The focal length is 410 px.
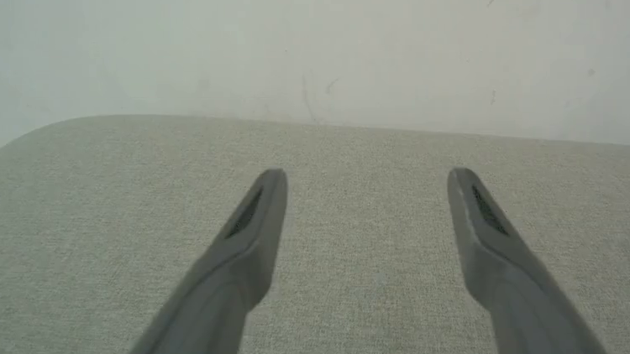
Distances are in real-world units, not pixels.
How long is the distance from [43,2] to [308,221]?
0.571 meters

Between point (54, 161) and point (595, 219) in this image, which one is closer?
point (595, 219)

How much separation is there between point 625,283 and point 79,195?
416 mm

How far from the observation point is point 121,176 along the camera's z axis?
39.2 cm

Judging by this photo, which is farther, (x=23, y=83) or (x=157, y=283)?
(x=23, y=83)

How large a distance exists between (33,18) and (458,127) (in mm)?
646

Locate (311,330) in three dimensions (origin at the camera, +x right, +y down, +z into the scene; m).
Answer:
(-0.001, 0.085, 0.237)

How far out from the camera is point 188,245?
30.4 cm

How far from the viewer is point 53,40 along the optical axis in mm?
662

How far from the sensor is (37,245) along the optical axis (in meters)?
0.315

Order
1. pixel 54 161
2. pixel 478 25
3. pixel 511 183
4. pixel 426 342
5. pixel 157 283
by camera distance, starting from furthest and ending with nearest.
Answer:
1. pixel 478 25
2. pixel 54 161
3. pixel 511 183
4. pixel 157 283
5. pixel 426 342

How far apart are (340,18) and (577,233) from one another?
0.413 meters

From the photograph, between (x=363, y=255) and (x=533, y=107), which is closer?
(x=363, y=255)

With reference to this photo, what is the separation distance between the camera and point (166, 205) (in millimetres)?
347

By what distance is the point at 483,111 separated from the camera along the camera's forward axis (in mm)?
575

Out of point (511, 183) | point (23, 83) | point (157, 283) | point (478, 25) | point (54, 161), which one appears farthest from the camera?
point (23, 83)

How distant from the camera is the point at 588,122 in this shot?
545 mm

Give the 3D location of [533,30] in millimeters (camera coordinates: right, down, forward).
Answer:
(293, -198, 506)

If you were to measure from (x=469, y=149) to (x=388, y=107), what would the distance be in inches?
8.71

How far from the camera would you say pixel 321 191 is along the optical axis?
13.82 inches

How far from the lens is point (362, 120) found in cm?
62.6

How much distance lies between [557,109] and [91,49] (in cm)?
69.8

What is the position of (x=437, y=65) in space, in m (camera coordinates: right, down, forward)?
(0.172, -0.159, 0.559)
